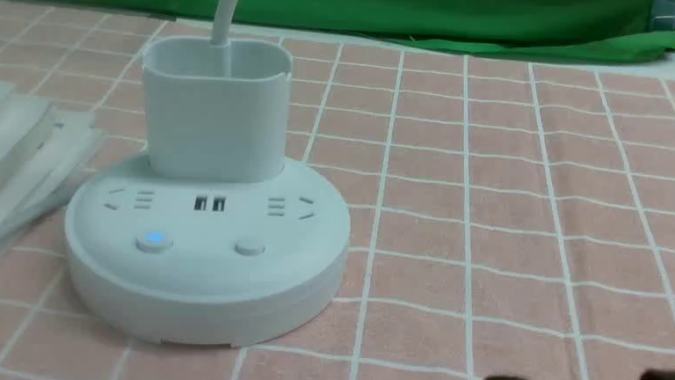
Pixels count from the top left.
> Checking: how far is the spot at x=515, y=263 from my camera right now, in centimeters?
40.5 cm.
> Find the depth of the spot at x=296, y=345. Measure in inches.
13.4 in.
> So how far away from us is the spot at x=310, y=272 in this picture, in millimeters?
344 mm.
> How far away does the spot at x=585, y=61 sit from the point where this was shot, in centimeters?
63.4 cm.
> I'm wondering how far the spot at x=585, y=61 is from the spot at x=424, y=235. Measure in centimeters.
28.8 cm.
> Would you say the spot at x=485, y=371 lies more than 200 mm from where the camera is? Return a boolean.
True
